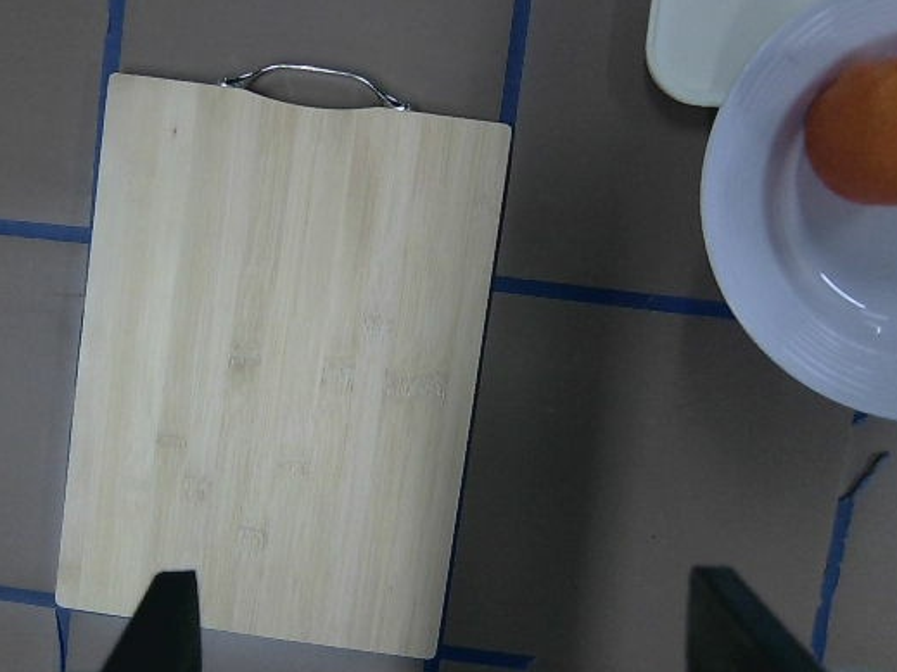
1. How far are the gripper fingertips from the plate at (816, 272)? I need it in inches.
The gap is 14.3 inches.
